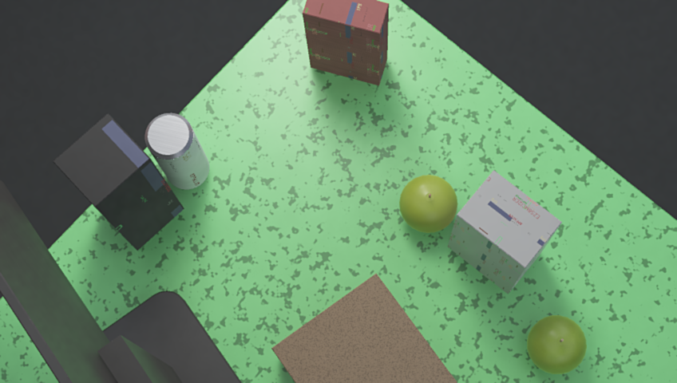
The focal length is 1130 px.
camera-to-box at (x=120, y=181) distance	1.14m
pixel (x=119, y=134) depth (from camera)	1.15m
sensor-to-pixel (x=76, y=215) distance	2.31m
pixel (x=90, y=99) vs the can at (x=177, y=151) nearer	the can at (x=177, y=151)
